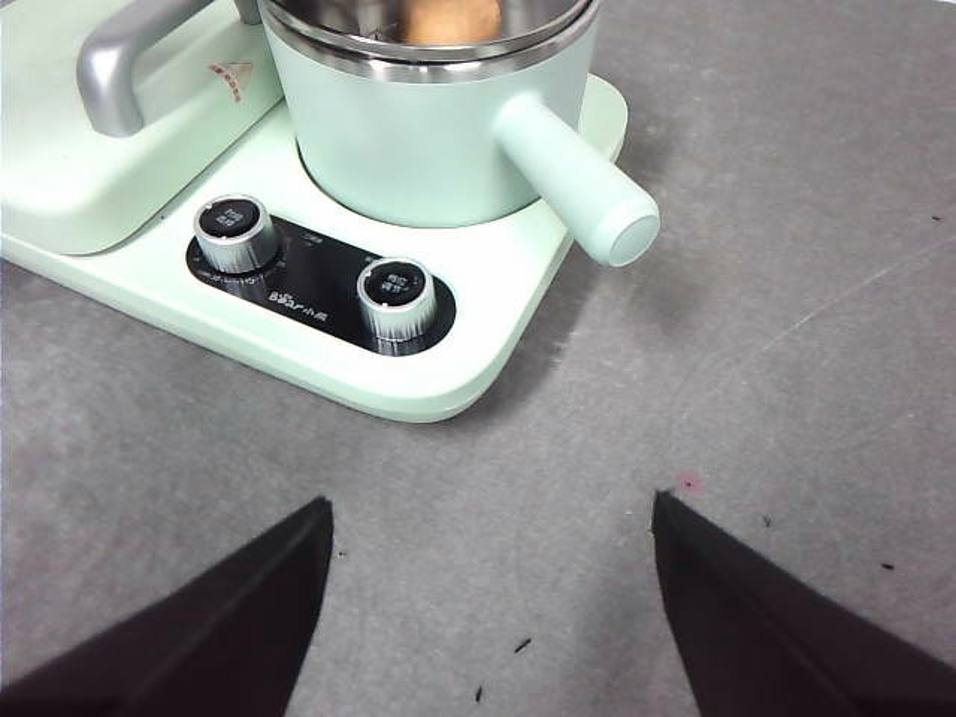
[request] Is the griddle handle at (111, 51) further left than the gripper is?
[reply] Yes.
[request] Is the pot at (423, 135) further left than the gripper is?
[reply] Yes.
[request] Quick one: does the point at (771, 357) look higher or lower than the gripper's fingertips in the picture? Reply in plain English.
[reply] The point at (771, 357) is higher in the picture.
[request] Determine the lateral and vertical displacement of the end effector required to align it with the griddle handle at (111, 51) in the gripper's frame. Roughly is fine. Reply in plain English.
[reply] In the gripper's frame, pointing the fingers straight at the griddle handle at (111, 51) calls for a shift of 17 centimeters left and 9 centimeters up.
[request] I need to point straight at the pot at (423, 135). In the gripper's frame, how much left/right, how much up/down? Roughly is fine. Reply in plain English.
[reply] The sideways and vertical offset from the gripper's axis to the pot at (423, 135) is 3 centimeters left and 6 centimeters up.
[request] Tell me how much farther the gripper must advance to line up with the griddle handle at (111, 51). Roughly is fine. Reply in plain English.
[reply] In the gripper's forward direction, the gap from the tips to the griddle handle at (111, 51) measures 23 centimeters.
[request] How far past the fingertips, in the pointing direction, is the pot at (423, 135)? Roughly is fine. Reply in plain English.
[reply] The axial distance from the jaws to the pot at (423, 135) is 20 centimeters.
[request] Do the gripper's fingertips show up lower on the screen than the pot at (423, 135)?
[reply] Yes.
